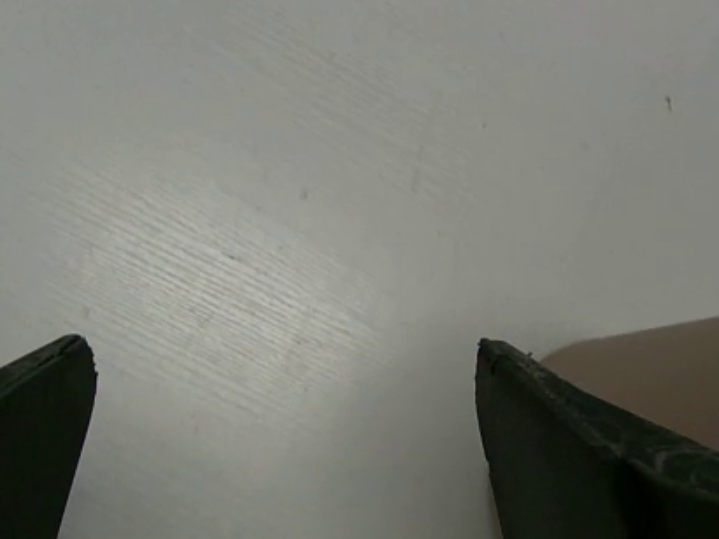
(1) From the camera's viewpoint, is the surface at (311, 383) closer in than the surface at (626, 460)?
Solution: No
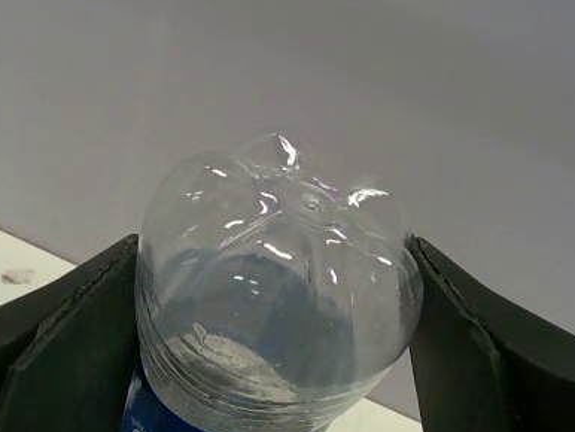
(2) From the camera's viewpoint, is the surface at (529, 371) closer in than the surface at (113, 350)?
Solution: Yes
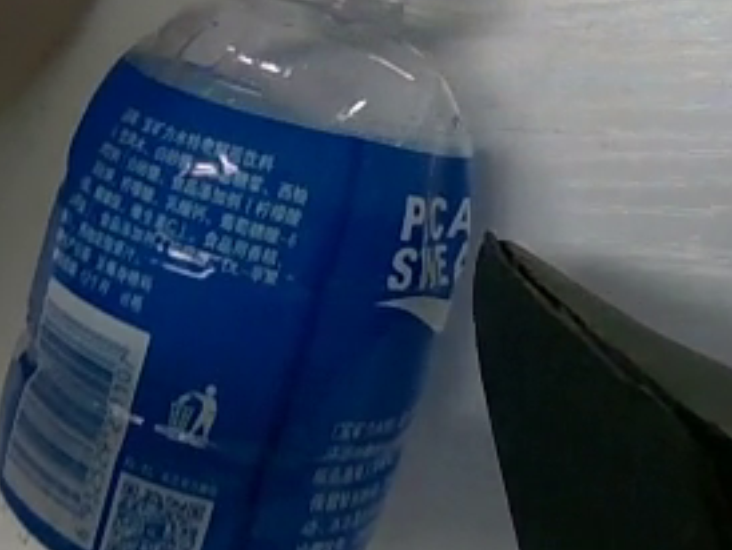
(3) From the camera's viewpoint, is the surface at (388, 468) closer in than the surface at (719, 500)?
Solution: No
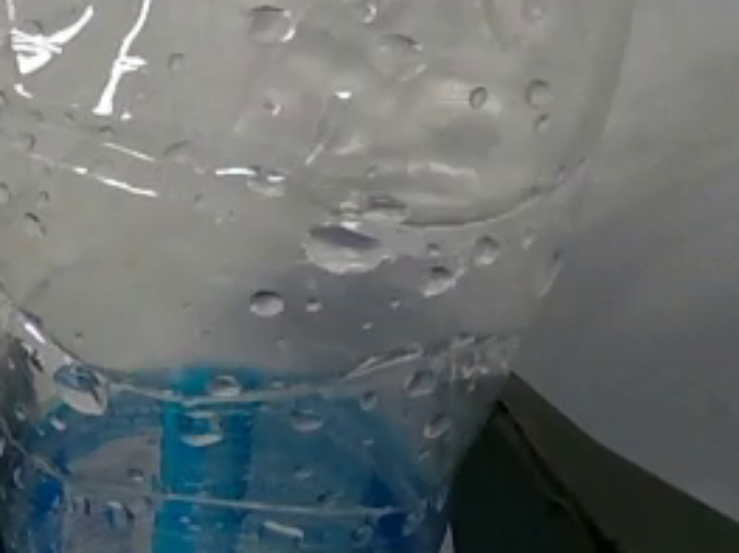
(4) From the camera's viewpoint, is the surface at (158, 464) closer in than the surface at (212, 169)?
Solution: Yes
